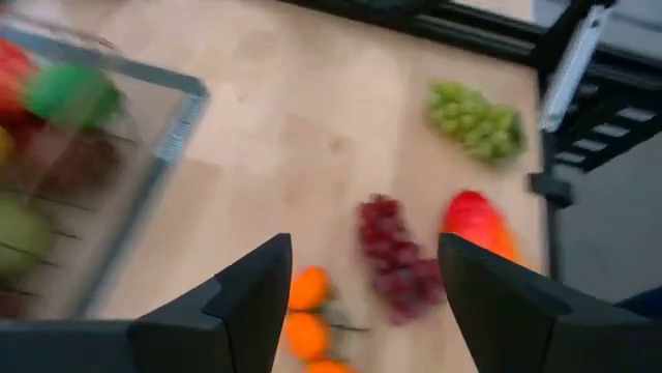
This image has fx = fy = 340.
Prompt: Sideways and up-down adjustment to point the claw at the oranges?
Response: 32 millimetres to the left and 139 millimetres down, then it's aligned.

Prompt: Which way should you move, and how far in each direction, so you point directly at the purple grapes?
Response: Correction is 44 millimetres to the right and 107 millimetres down.

